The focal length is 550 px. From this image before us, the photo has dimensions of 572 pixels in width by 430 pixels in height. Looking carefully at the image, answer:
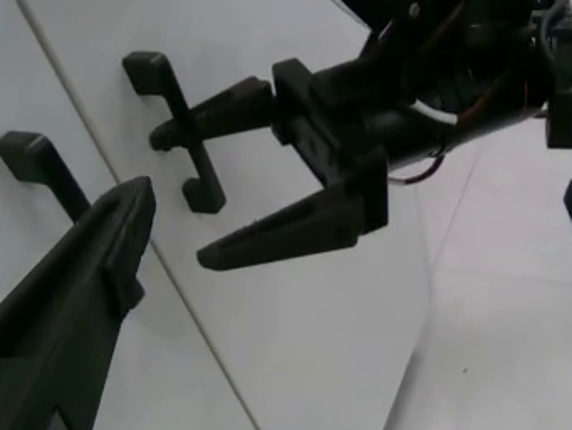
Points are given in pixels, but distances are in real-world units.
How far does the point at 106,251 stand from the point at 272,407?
0.40 metres

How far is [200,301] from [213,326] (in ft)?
0.08

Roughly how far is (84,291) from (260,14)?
37.5 cm

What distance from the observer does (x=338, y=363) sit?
577mm

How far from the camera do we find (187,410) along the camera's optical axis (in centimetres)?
38.0

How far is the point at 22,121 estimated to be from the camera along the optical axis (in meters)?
0.28

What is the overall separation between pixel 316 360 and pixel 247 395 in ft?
0.37

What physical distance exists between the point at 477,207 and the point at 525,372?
390 mm

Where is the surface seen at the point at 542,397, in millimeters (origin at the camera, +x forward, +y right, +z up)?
(783, 380, -270)

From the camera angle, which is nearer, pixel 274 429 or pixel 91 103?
pixel 91 103

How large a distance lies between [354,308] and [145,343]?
312mm

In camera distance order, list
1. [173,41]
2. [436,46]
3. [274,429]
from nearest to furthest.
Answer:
1. [436,46]
2. [173,41]
3. [274,429]

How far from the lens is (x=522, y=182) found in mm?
1121

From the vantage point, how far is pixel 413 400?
0.85 meters

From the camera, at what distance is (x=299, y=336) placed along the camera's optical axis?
0.51 meters

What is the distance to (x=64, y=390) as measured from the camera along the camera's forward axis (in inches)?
3.44

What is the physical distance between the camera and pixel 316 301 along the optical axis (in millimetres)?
531

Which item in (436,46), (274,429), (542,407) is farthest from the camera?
(542,407)

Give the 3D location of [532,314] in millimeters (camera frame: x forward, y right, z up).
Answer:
(890, 413, -167)

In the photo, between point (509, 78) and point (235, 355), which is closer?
point (509, 78)

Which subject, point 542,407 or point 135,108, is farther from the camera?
point 542,407

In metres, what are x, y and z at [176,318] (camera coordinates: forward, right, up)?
(0.369, -0.072, -0.068)

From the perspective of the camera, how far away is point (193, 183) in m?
0.36
